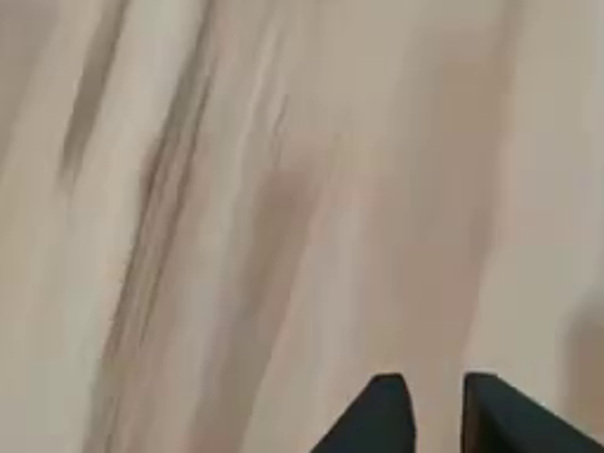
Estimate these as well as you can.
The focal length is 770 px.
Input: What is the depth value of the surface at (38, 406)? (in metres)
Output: Approximately 0.261m.
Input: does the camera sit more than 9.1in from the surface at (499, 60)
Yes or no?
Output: Yes.
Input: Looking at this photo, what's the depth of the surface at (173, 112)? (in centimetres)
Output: Approximately 29.9cm.
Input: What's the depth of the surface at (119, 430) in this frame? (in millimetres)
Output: Approximately 261mm.
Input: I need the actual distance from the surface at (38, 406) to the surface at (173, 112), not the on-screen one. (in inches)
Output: Approximately 4.6in.
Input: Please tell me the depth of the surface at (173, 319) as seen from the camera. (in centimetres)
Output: Approximately 27.5cm.
